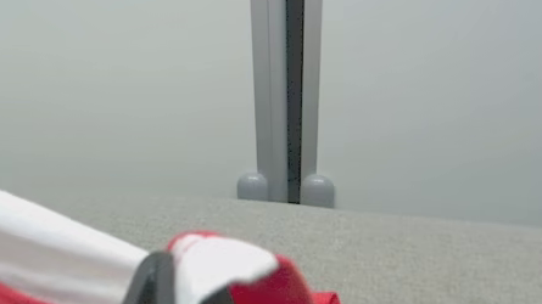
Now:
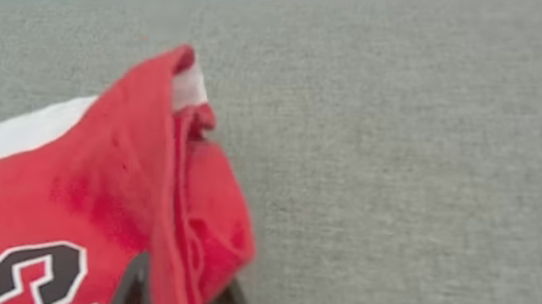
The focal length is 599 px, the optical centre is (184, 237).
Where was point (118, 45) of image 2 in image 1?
[286, 228]
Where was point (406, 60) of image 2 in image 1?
[471, 255]
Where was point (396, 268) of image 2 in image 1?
out of view
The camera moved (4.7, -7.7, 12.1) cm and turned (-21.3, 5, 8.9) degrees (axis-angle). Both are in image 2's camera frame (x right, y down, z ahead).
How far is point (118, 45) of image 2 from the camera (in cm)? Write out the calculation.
In image 1: (286, 228)
Lens distortion: small
With the camera's turn undone = (286, 228) rotated by (21.3, -5, -8.9) degrees = (218, -18)
Parallax in x = 218 - 118 = 100 px
Pixels from centre = 218 - 184 = 34 px
Depth = (focal length * move right - pixels from centre * move ahead) / parallax = (599 * 4.7 - 34 * 12.1) / 100 = (2815.3 - 411.4) / 100 = 2403.9 / 100 = 24.0 cm
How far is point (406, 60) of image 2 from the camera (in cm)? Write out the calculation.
In image 1: (471, 255)
Lens distortion: small
With the camera's turn undone = (471, 255) rotated by (21.3, -5, -8.9) degrees = (409, -15)
Parallax in y = -15 - 60 = -75 px
Pixels from centre = -15 - 237 = -252 px
Depth = (focal length * move down - pixels from centre * move ahead) / parallax = (599 * (-7.7) - (-252) * 12.1) / (-75) = (-4612.3 - (-3049.2)) / (-75) = -1563.1 / (-75) = 20.8 cm
